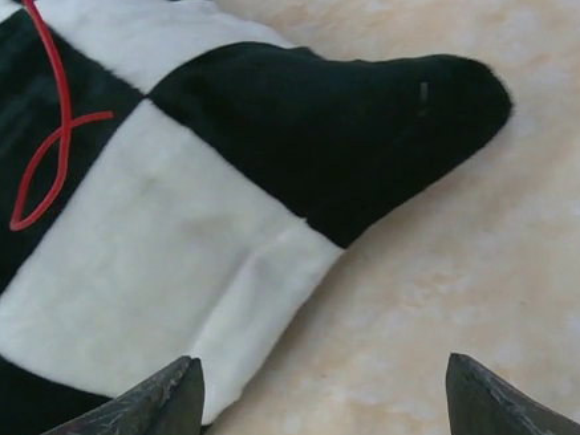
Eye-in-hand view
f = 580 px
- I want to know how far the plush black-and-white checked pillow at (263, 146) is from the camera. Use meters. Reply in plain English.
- The depth is 0.291 metres.
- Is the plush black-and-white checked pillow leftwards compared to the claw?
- yes
